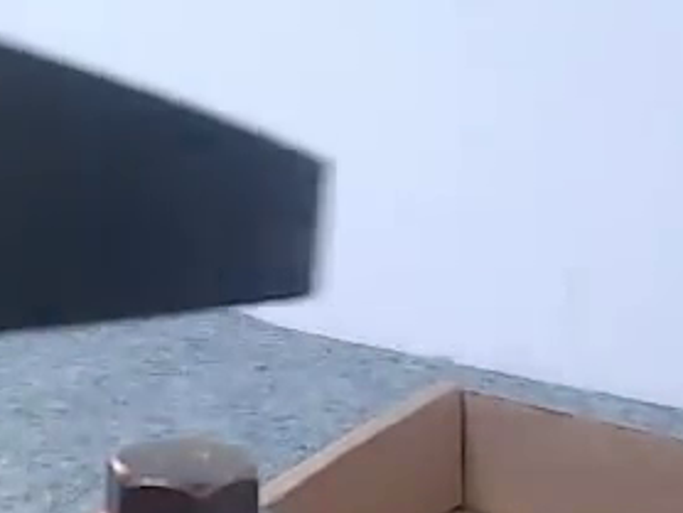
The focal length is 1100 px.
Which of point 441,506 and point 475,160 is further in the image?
point 475,160

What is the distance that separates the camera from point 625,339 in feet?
1.423

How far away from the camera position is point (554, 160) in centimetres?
43.0

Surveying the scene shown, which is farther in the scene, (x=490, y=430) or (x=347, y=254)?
(x=347, y=254)

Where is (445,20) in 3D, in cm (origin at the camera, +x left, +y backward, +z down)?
(-3.8, -43.4, -8.7)

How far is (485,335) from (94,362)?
0.159 meters

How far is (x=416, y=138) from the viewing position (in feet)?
1.476

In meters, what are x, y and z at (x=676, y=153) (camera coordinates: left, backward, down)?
(-0.118, -0.411, -0.035)

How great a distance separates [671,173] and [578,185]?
3.3cm

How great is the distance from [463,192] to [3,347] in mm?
194

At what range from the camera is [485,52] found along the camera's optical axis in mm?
431

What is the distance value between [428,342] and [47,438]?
173 millimetres

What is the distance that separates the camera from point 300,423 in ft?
1.306

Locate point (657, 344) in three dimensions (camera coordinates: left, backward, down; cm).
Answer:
(-11.9, -42.9, 3.4)

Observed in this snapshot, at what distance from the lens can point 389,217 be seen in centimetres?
46.3

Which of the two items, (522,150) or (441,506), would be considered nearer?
(441,506)

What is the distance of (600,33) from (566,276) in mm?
89

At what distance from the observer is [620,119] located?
416 millimetres

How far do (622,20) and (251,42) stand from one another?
0.148m

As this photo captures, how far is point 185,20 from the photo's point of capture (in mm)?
481

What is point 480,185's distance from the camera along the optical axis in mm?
444
